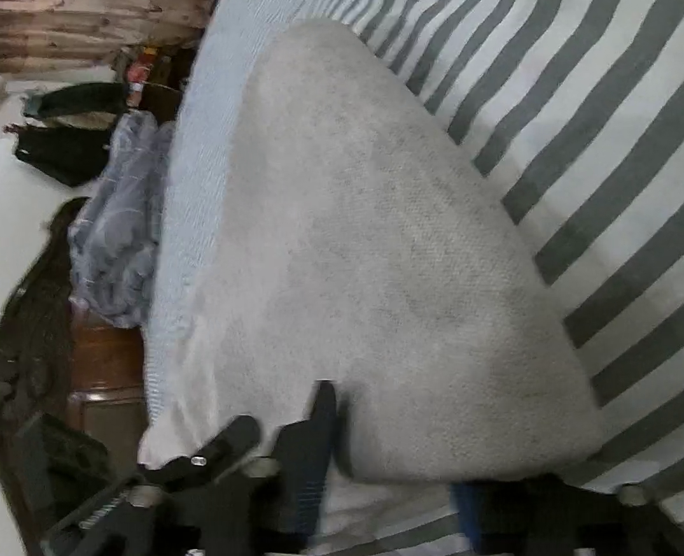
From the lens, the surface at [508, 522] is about 59 millimeters away.
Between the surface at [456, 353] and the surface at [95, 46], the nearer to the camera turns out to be the surface at [456, 353].
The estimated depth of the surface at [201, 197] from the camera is 437 millimeters.
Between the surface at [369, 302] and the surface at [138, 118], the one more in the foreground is the surface at [369, 302].
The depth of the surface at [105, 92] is 1946 millimeters.
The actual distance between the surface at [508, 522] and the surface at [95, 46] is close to 3930 millimeters.
